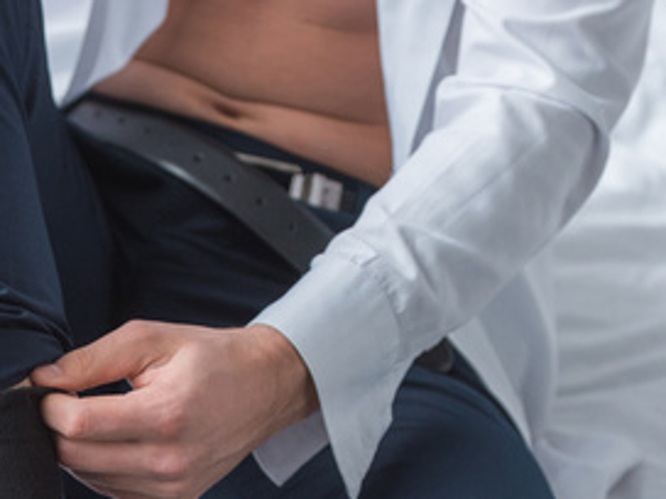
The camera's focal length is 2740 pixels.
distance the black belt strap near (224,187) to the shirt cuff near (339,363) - 0.2 m
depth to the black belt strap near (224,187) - 1.6 m
